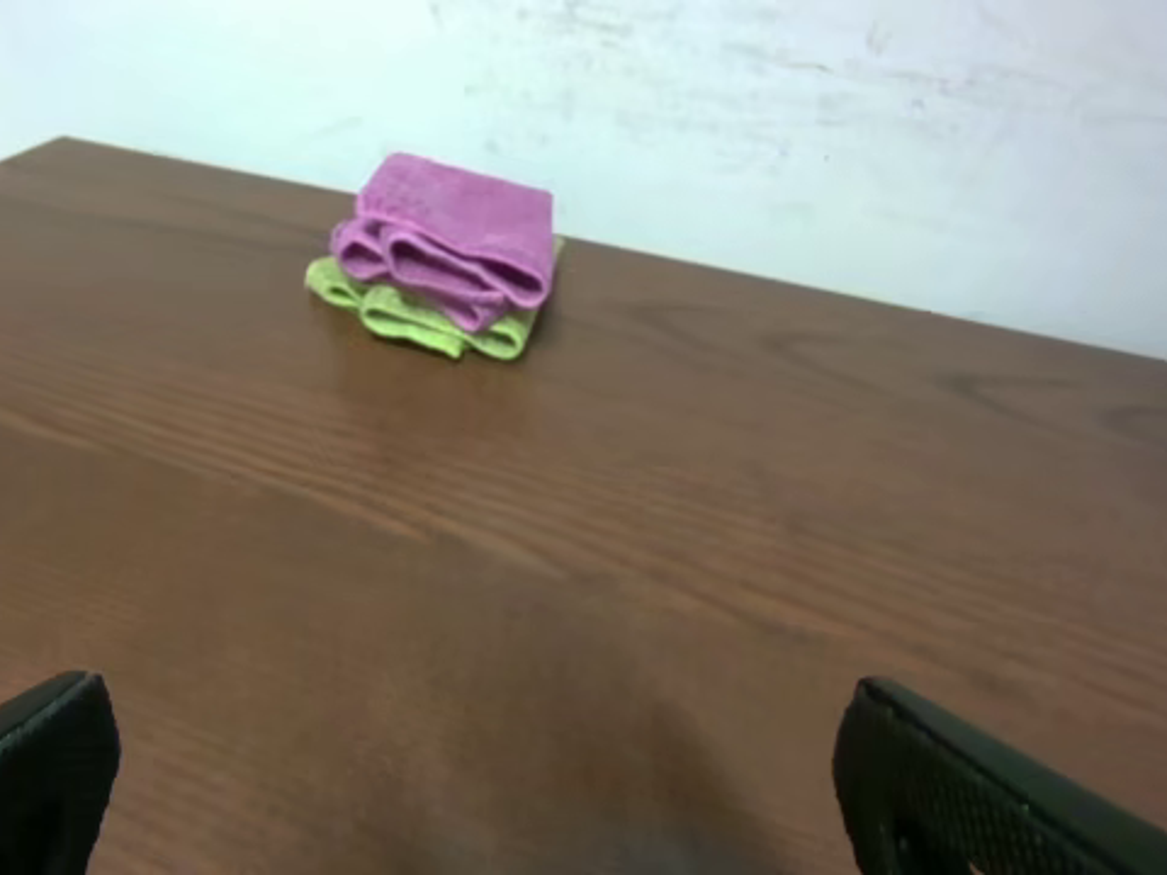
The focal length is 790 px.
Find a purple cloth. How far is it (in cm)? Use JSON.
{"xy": [446, 234], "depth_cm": 42.3}
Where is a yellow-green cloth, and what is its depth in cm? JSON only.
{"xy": [392, 312], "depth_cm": 44.2}
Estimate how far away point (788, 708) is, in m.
0.287
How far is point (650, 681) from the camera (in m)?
0.292
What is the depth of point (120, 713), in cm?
26.2
